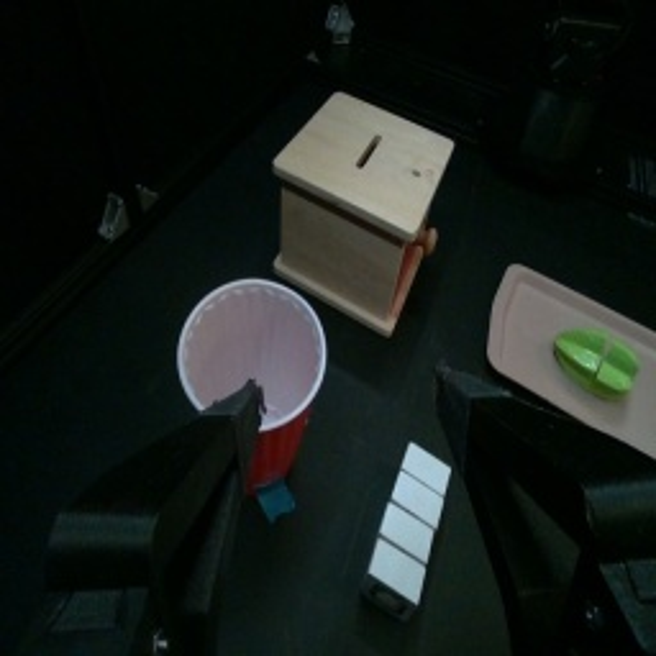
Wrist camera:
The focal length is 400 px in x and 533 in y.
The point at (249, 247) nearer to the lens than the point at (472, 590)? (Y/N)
N

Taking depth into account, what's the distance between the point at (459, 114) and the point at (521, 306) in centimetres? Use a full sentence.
The straight-line distance between the point at (459, 114) and the point at (521, 306) is 36.8 centimeters.

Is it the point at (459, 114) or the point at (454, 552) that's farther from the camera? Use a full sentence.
In terms of distance to the camera, between the point at (459, 114) and the point at (454, 552) the larger belongs to the point at (459, 114).

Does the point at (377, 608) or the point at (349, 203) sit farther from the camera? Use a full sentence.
Of the point at (377, 608) and the point at (349, 203), the more remote from the camera is the point at (349, 203).

